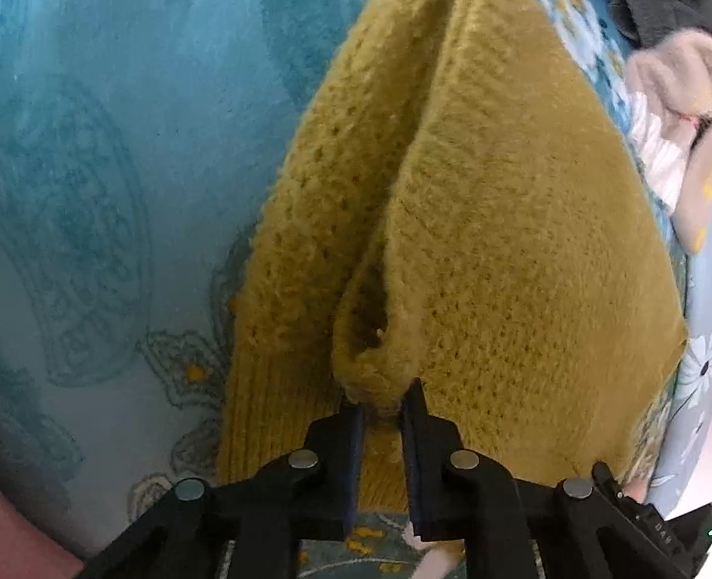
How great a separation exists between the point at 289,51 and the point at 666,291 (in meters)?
0.366

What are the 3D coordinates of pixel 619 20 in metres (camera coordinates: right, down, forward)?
(0.243, -0.254, 0.208)

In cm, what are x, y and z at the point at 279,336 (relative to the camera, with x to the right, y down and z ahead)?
(-2.7, 1.6, 12.6)

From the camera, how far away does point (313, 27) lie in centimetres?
11.8

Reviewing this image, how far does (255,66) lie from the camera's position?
0.114 metres

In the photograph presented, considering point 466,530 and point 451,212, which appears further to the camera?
point 451,212

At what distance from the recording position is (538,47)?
0.489ft

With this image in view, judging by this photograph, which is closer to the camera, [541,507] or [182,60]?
[541,507]

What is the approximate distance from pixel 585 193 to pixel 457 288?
112 mm

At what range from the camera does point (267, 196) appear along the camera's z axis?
0.125 m

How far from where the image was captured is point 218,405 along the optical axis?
0.430 feet

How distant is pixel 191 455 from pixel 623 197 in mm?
292

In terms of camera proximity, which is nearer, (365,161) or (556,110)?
(365,161)

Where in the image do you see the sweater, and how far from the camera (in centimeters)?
(503, 205), 14.8 centimeters

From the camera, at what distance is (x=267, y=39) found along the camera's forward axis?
113 mm

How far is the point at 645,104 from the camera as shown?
0.228 metres

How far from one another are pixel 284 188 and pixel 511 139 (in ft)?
0.338

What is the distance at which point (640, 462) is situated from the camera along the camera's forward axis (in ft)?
1.418
